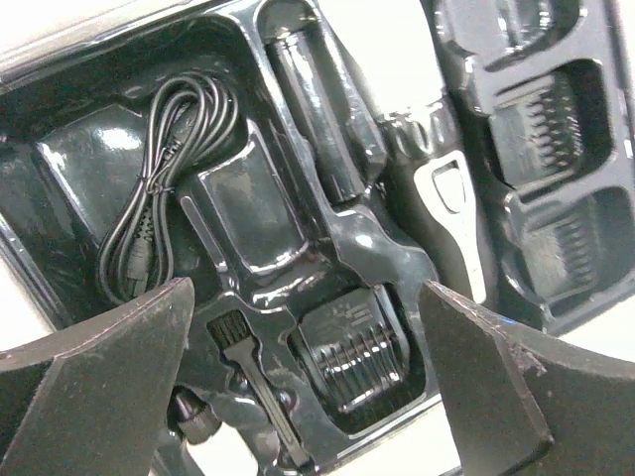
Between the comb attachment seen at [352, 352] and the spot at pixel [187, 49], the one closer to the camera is the spot at pixel [187, 49].
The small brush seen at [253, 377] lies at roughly 16 cm from the camera.
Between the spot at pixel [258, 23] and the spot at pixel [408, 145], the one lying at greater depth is the spot at pixel [408, 145].
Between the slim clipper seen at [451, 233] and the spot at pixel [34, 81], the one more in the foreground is the spot at pixel [34, 81].
